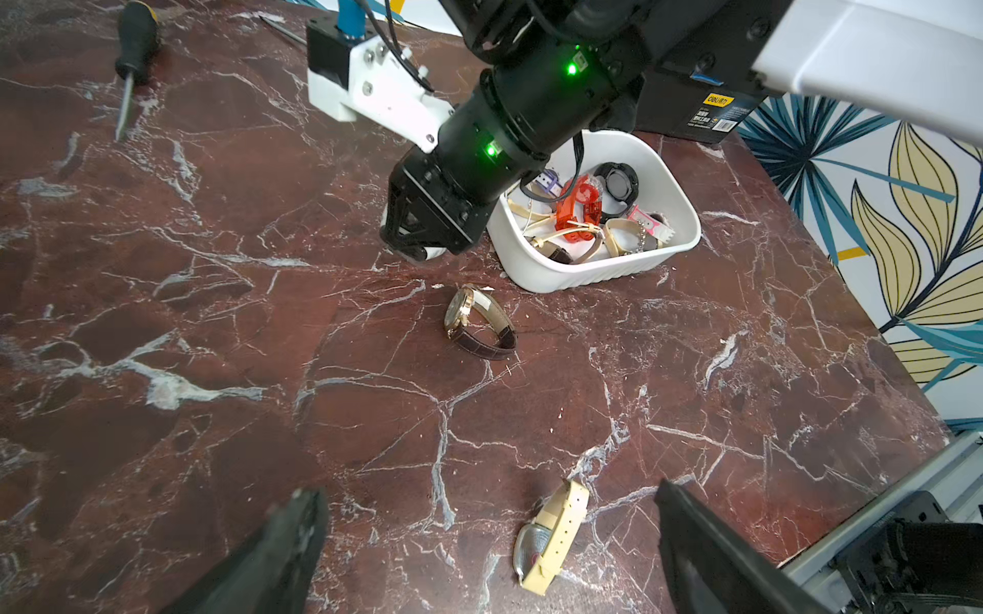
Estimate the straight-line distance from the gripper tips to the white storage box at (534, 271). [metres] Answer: 0.224 metres
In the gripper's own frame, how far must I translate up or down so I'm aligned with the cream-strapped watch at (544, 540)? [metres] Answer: down by 0.167 metres
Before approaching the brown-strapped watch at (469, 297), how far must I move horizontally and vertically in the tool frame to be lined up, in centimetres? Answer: left by 1.8 centimetres, down by 3.6 centimetres
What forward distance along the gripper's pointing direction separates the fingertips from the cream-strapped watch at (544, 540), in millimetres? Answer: 88 millimetres
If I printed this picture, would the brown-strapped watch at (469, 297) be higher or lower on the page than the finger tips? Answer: higher
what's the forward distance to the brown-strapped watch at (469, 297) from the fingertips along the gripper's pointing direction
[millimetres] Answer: 197 millimetres
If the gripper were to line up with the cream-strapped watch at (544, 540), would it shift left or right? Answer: right
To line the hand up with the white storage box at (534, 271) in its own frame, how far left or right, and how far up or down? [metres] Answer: right by 0.038 metres, down by 0.024 metres
